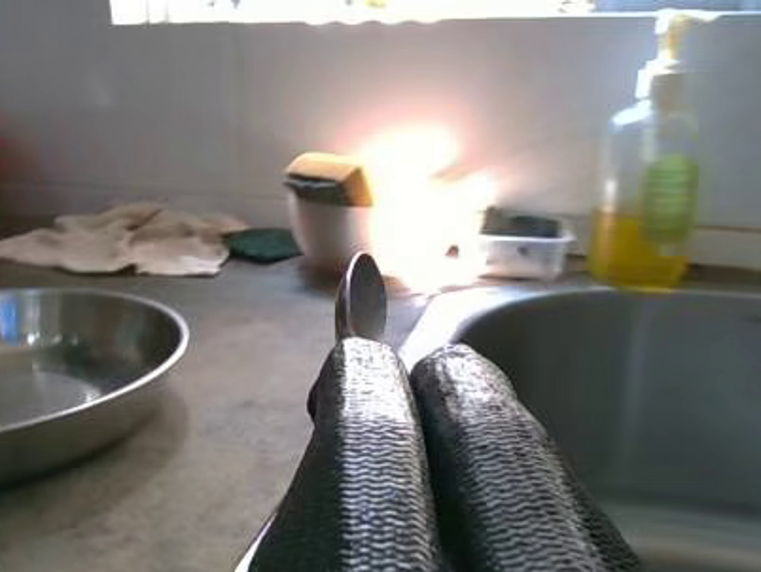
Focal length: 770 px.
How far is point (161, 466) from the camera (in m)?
0.308
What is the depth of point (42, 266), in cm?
61.1
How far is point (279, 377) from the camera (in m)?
0.395
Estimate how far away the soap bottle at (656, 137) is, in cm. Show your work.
Physical span ≈ 18.7 cm
Edges: (635, 286), (674, 12)
Span in the image = √((674 - 635)² + (286 - 12)²) = 277 px
Distance from the camera = focal length · physical span / span in the image = 770 · 18.7 / 277 = 52.0 cm
